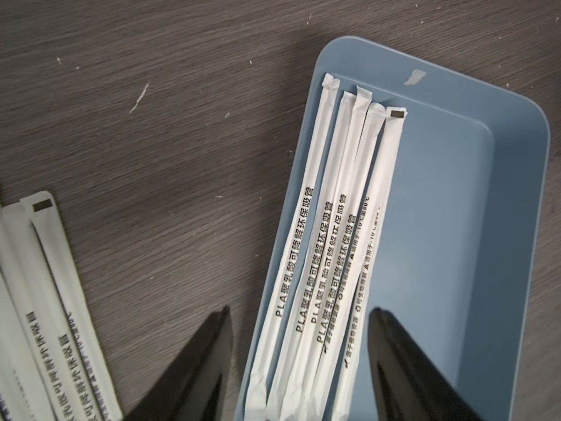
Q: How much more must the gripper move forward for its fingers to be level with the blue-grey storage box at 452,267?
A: Approx. 10.9 centimeters.
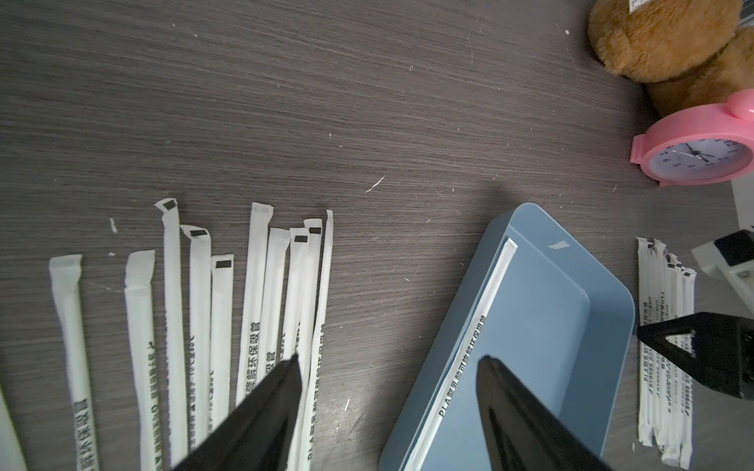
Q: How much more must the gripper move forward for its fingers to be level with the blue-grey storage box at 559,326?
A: Approx. 14.8 centimeters.
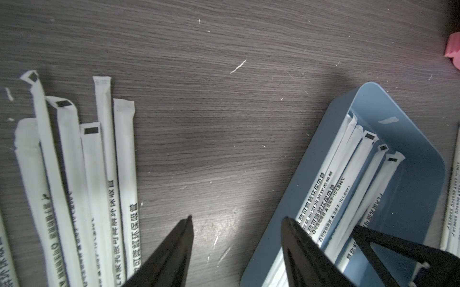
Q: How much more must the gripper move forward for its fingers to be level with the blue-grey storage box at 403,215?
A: Approx. 8.9 centimeters.
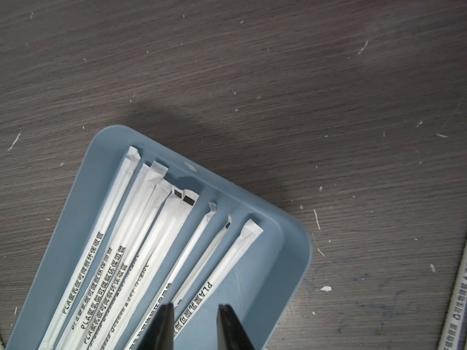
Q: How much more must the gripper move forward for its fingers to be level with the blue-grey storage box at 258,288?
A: Approx. 7.2 centimeters.
